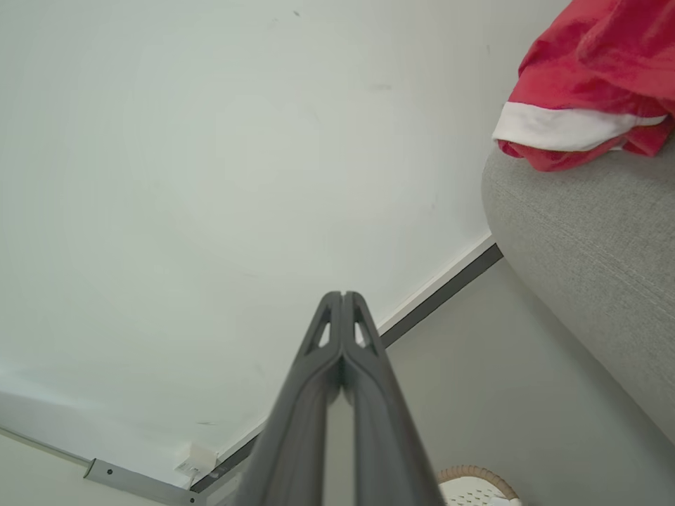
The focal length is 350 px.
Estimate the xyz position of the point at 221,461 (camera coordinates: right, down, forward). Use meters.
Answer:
(-0.347, 0.619, 0.977)

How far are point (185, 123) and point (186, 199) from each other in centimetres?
13.1

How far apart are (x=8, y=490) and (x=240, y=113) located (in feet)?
2.85

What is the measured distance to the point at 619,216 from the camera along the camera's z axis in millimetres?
219

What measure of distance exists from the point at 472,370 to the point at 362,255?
0.31m

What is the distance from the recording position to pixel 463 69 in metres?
0.56

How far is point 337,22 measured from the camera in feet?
1.72

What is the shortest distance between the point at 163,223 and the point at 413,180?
1.543ft

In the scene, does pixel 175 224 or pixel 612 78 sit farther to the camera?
pixel 175 224

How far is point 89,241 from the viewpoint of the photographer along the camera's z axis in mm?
659

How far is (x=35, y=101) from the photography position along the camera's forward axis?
0.54 meters

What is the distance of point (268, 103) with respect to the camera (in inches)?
22.44

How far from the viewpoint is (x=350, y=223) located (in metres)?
0.68

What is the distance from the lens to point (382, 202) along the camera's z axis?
0.66 meters

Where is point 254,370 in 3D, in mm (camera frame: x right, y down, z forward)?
(-208, 294, 843)

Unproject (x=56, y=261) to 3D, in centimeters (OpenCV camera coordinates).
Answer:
(-54.9, 1.6, 67.5)

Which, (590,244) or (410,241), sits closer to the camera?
(590,244)

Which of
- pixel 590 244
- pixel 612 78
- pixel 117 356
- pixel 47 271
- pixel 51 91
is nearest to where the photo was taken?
pixel 612 78

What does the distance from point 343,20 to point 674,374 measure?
1.851 feet

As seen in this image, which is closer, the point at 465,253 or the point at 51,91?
the point at 51,91

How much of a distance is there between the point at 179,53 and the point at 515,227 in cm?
52.5

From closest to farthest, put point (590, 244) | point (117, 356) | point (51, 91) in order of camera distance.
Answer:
point (590, 244), point (51, 91), point (117, 356)

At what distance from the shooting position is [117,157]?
1.944 feet
